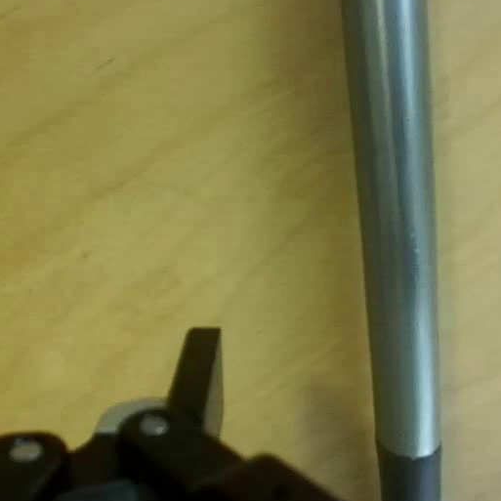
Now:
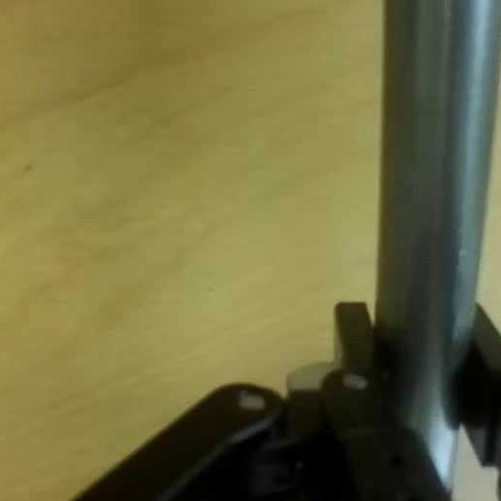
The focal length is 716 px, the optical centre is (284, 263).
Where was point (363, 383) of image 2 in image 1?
on the gripper
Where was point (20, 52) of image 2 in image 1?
[63, 160]
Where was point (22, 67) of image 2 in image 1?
[67, 172]
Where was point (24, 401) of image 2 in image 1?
hidden
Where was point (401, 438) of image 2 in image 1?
on the gripper
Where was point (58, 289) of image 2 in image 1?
[129, 355]
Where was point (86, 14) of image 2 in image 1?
[108, 119]
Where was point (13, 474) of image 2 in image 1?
out of view
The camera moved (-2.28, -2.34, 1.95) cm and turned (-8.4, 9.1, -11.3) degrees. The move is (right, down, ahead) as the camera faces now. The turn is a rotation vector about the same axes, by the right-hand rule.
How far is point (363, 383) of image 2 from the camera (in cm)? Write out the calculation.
Same point in image 1: it moves with the camera, so can't triangulate
Depth ≈ 12.6 cm
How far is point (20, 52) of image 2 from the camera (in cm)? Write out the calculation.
Same point in image 1: (63, 160)
Lens distortion: small
With the camera's turn undone = (63, 160) rotated by (8.4, -9.1, 11.3) degrees = (-41, -19)
Shift in y = -19 − 52 = -71 px
Pixels from centre = -19 − 263 = -282 px
Depth = (focal length × move down − pixels from centre × move ahead) ÷ shift = (716 × (-2.34) − (-282) × 1.95) ÷ (-71) = (-1675.44 − (-549.9)) ÷ (-71) = -1125.54 ÷ (-71) = 15.9 cm
